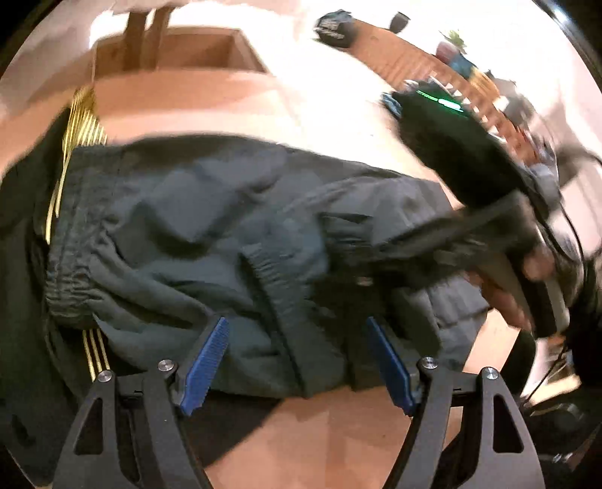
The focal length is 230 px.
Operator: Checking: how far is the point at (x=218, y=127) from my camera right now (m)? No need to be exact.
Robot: Its depth is about 0.25 metres.
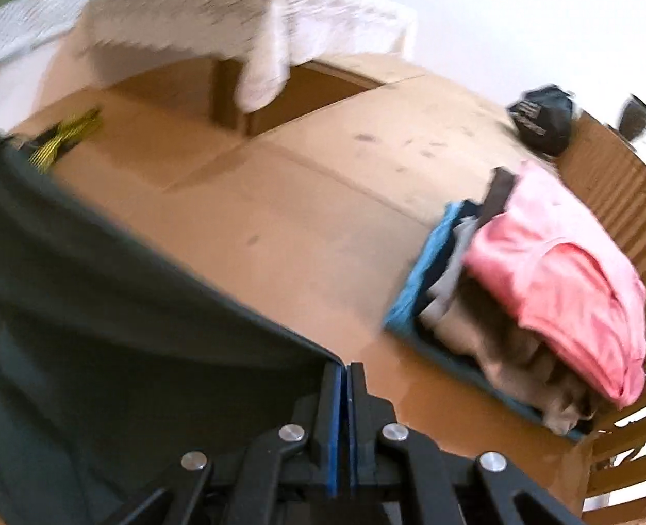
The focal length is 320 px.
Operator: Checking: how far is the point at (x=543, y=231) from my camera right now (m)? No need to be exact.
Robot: Its depth is about 0.24 metres.
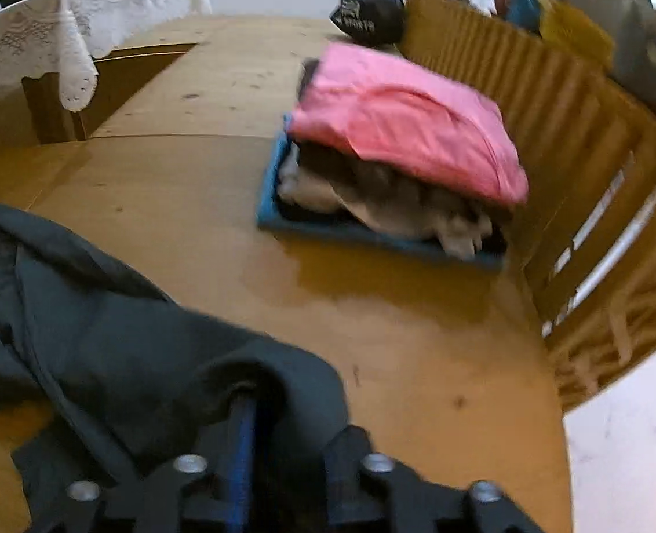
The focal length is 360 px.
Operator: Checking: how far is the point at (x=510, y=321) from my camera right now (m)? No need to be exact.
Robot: Its depth is about 0.38 metres.
